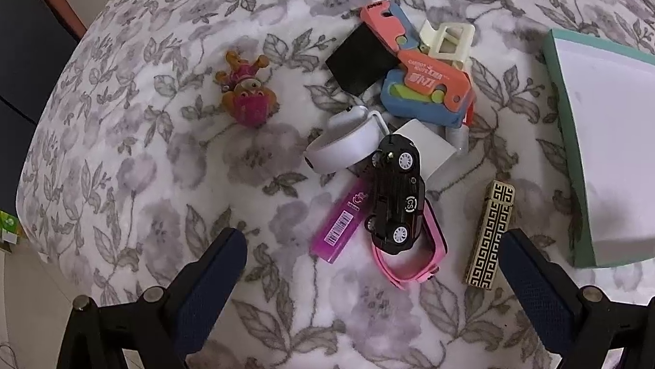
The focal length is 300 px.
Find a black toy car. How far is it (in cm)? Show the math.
Position in the image: (394, 222)
Edge pixels: (391, 254), (403, 136)
Size in pixels = √((403 - 391)² + (254 - 136)²) = 119 px
True size ≈ 7.3 cm
Distance from the camera = focal length · true size / size in pixels = 300 · 7.3 / 119 = 18.4 cm
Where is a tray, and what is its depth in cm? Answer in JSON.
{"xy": [615, 89], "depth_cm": 24.7}
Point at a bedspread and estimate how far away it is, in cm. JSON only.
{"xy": [138, 167], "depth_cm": 24.6}
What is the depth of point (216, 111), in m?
0.264
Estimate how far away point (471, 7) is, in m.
0.292
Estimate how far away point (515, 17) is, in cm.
28.5
